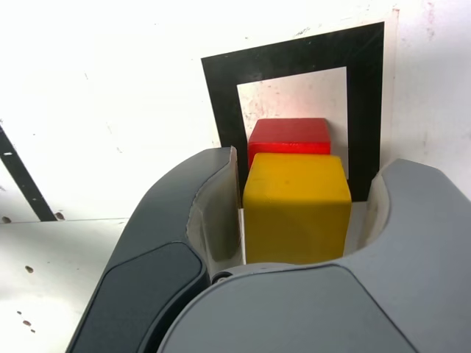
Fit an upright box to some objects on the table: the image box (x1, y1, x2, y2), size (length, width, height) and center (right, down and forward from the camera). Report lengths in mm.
red block: [248, 118, 330, 168]; [40, 12, 38]; [30, -23, 160] mm

